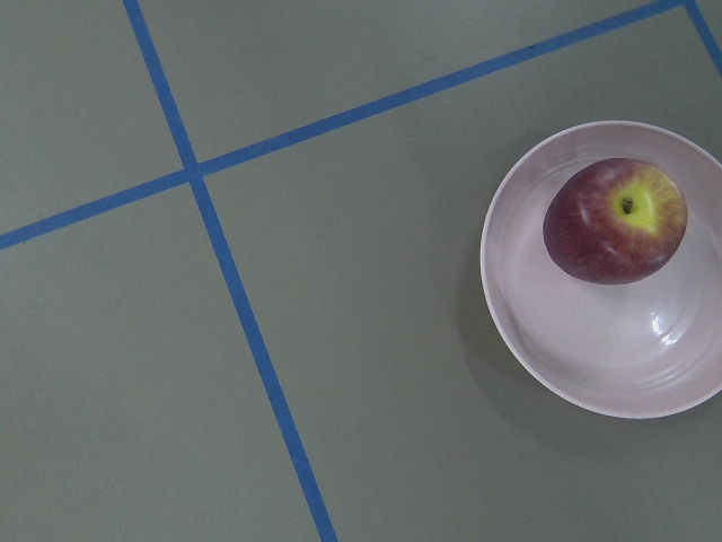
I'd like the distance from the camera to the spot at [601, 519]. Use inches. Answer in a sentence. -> The spot at [601, 519] sits 13.7 in from the camera.
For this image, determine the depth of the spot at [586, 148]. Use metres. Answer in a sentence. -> From where the picture was taken, the spot at [586, 148] is about 0.367 m away.
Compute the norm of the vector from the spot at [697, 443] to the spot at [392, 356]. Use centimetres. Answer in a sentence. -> As the crow flies, the spot at [697, 443] to the spot at [392, 356] is 21.9 cm.
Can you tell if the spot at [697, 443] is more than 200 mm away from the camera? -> Yes.
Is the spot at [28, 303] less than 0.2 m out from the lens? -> No.
